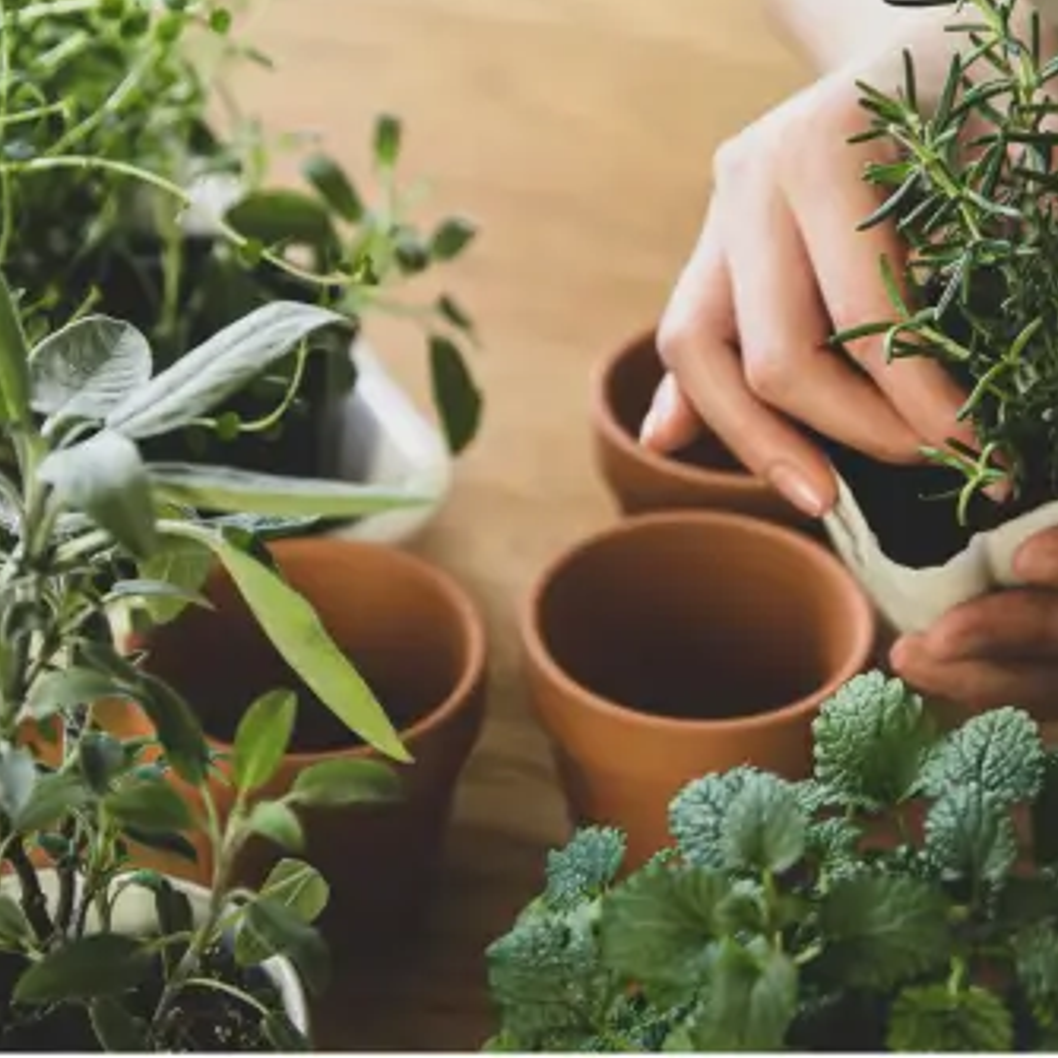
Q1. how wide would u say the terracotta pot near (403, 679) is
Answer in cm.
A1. 8.9

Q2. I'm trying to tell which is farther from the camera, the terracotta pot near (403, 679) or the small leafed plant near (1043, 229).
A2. terracotta pot

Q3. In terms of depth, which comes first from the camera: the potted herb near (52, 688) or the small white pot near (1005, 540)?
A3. potted herb

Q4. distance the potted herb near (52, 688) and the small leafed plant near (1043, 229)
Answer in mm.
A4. 240

